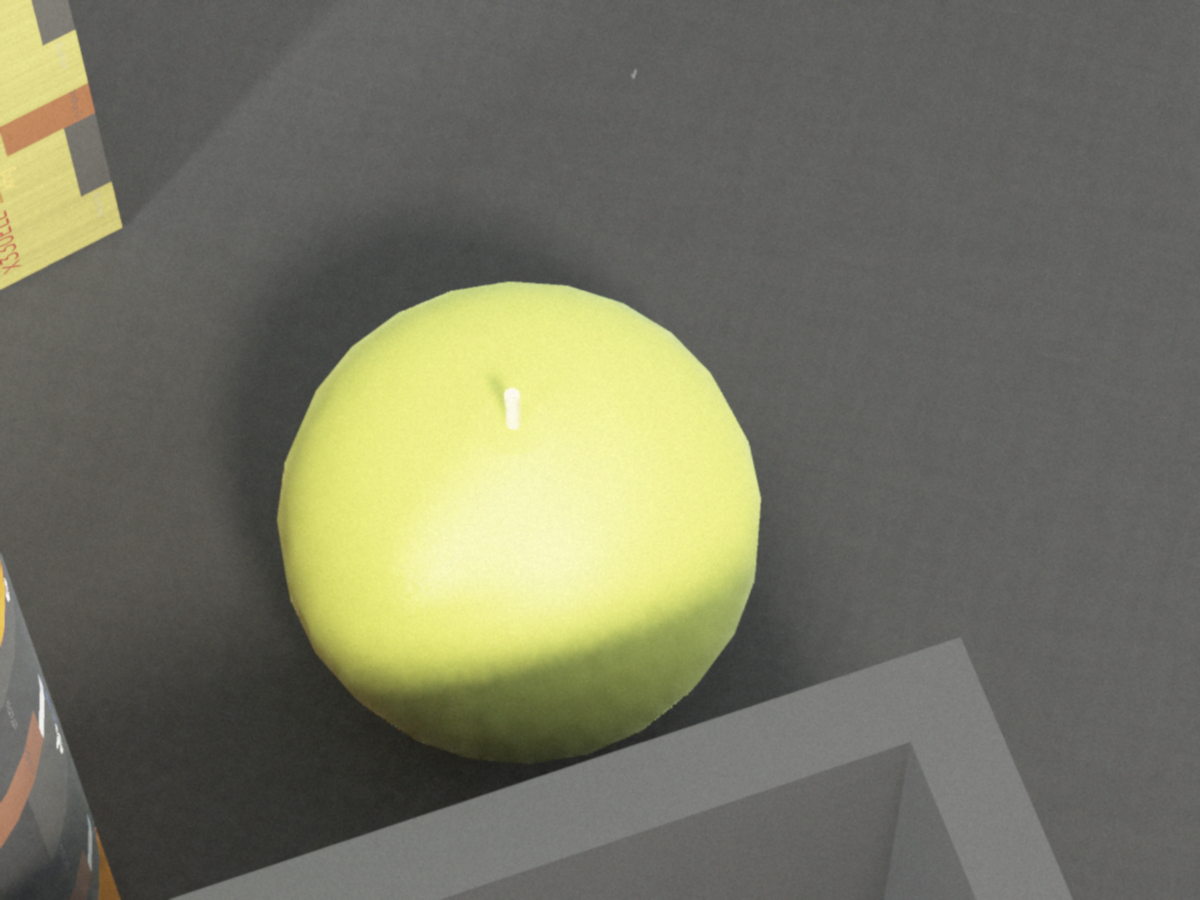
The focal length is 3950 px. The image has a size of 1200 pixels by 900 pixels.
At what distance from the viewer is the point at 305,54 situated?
77.7 cm

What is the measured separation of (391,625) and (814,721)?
0.10 m

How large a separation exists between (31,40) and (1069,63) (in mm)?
209

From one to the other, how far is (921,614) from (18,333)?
0.18m

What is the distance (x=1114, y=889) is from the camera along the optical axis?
70.0cm

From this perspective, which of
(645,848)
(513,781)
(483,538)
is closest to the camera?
(645,848)

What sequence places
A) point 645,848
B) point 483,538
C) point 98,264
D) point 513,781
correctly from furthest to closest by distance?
1. point 98,264
2. point 513,781
3. point 483,538
4. point 645,848

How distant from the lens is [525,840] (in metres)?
0.58

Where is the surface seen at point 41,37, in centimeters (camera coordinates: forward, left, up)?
(69.2, 9.8, 7.2)

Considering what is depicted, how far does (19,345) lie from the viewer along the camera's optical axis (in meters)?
0.75

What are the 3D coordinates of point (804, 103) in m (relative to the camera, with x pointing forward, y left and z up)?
(0.771, -0.040, 0.068)

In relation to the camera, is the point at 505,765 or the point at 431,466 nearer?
the point at 431,466

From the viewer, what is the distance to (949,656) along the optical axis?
0.59 metres

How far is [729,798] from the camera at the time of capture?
22.82 inches

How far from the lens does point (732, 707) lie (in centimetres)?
71.5

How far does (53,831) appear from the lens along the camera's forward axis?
24.13 inches

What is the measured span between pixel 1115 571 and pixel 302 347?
0.16 metres

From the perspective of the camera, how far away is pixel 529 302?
0.67m

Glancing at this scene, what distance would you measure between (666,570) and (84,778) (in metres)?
0.12

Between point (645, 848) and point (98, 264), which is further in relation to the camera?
point (98, 264)

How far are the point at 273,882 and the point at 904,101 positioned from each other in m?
0.26

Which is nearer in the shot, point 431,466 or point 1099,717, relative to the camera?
point 431,466

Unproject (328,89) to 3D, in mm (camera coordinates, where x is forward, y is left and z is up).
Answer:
(774, 53, 71)
